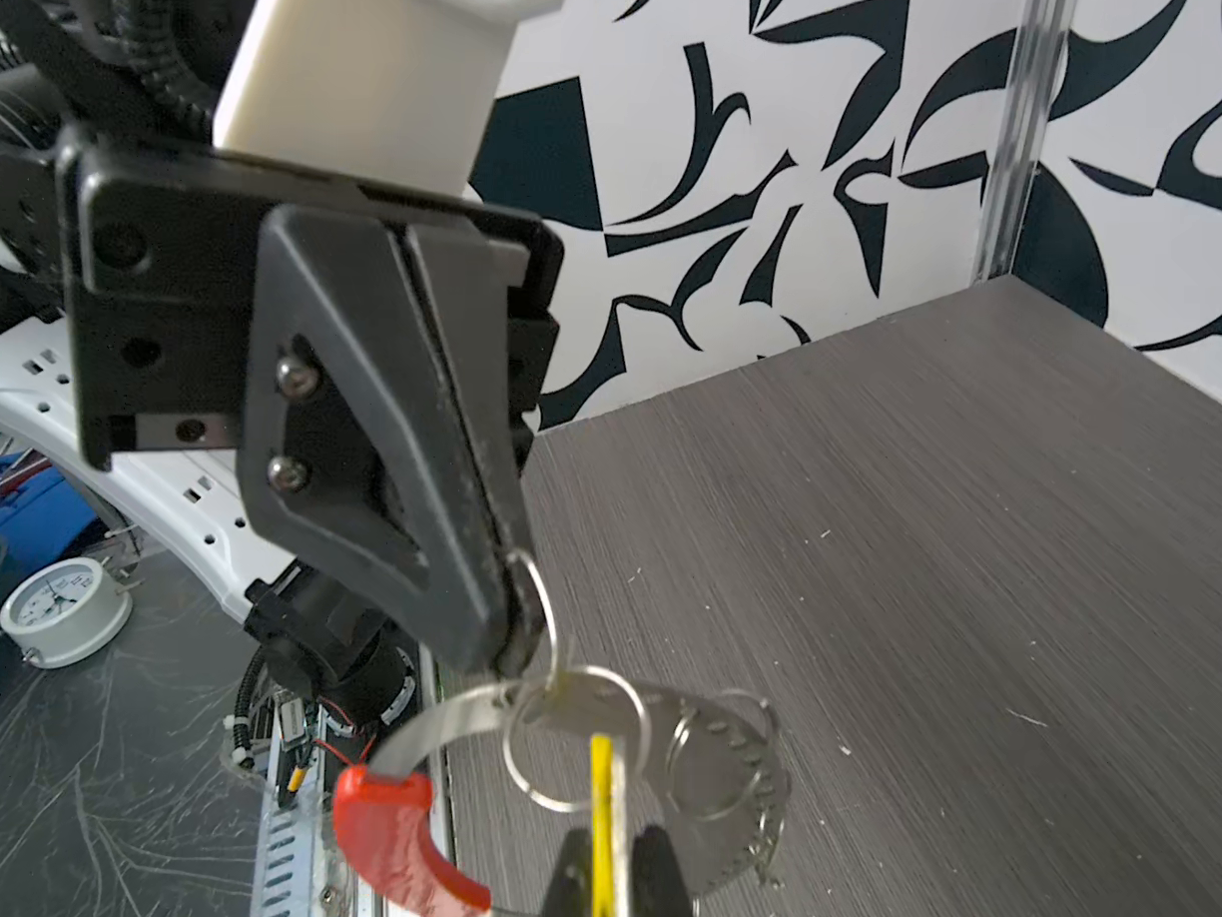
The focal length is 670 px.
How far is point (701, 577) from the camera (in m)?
0.552
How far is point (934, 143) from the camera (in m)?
0.737
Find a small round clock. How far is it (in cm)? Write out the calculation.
Location: (68, 609)
Endpoints: (35, 573), (96, 649)
Span in pixels = √((96 − 35)² + (649 − 573)²) = 97 px
True span ≈ 9.1 cm
Depth = focal length × true span ÷ span in pixels = 670 × 9.1 ÷ 97 = 62.9 cm
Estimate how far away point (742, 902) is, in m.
0.385
